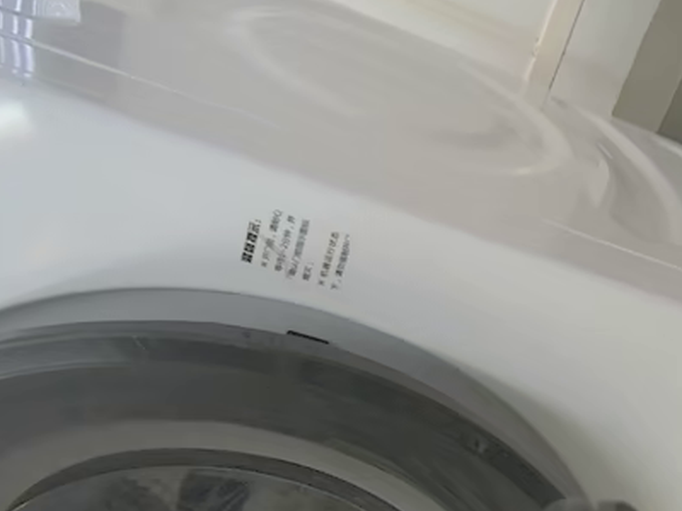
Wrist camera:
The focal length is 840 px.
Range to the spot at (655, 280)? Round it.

38 centimetres

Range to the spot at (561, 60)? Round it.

112 centimetres

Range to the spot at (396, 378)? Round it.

36 centimetres

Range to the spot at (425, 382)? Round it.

37 centimetres

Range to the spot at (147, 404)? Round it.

38 centimetres

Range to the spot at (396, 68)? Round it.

58 centimetres

